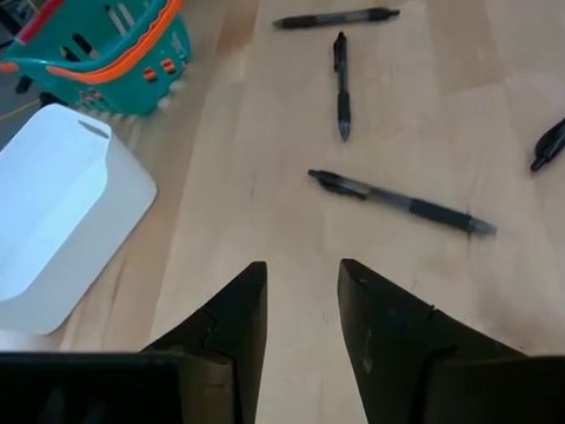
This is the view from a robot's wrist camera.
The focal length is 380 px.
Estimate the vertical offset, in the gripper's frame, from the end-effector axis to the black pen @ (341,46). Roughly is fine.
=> up: 9 centimeters
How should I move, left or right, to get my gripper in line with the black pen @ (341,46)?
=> right
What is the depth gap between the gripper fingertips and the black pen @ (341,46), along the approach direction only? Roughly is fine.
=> 32 centimeters
